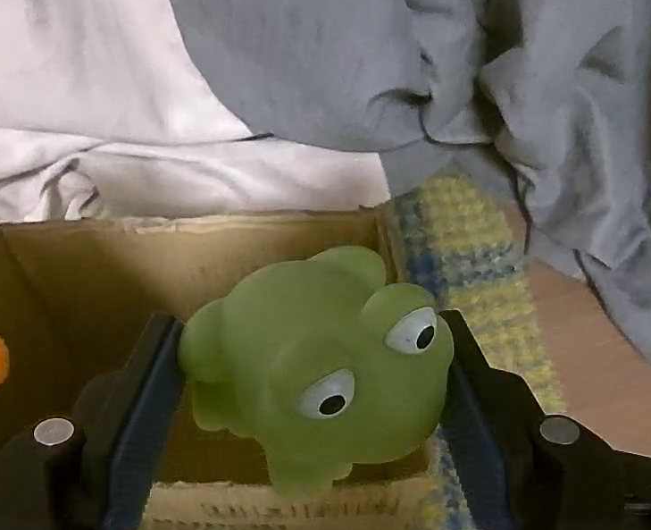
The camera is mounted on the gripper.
[request] Between pixel (454,77) and pixel (266,294), which is further from where the shot was taken?
[reply] pixel (454,77)
[request] Need depth of pixel (495,24) from the camera. I need it in meters. Number only.
[reply] 0.372
[request] quick q: pixel (183,517) under 0.4 m from the cam?
[reply] yes
[request] I'm trying to figure out if pixel (338,493) or pixel (312,61) is closer to the camera. Which?
[reply] pixel (338,493)
[request] Estimate the camera's range to pixel (97,21). I need it in meters. Number only.
[reply] 0.362
